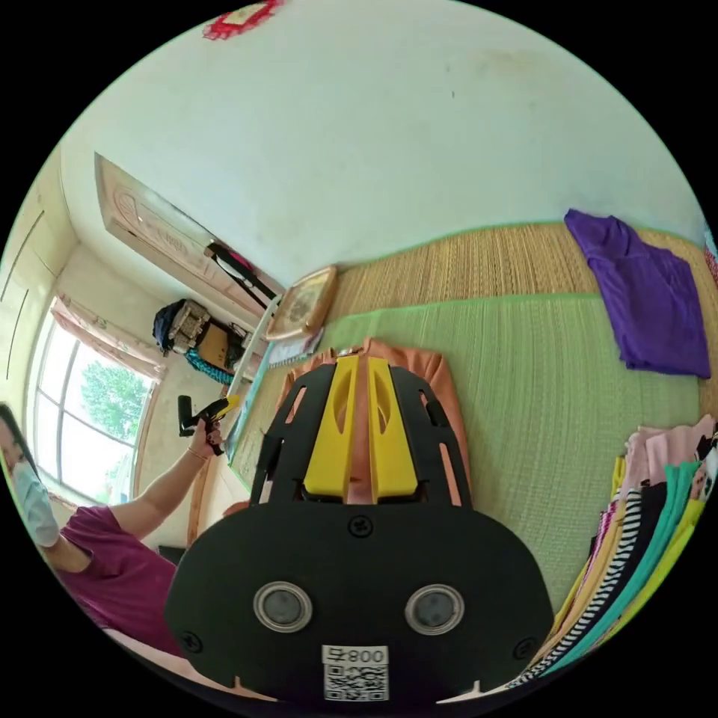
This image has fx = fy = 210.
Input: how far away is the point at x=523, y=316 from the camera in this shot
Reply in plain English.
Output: The distance from the camera to the point at x=523, y=316 is 358 millimeters.
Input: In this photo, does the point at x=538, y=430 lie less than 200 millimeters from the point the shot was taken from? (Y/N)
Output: N.
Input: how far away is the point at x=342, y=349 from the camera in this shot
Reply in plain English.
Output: The camera sees the point at x=342, y=349 at a depth of 647 millimeters.
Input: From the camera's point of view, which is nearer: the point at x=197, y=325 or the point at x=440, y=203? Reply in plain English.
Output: In the comparison between the point at x=197, y=325 and the point at x=440, y=203, the closer to the camera is the point at x=440, y=203.
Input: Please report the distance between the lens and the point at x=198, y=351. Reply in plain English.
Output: Seen from the camera, the point at x=198, y=351 lies at a depth of 1786 millimeters.
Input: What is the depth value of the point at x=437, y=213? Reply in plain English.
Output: The point at x=437, y=213 appears at a camera distance of 516 millimeters.
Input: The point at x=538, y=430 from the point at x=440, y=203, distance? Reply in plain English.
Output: A string stretched from the point at x=538, y=430 to the point at x=440, y=203 would measure 616 millimeters.
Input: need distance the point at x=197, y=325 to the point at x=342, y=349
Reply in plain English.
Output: A string stretched from the point at x=197, y=325 to the point at x=342, y=349 would measure 1893 millimeters.
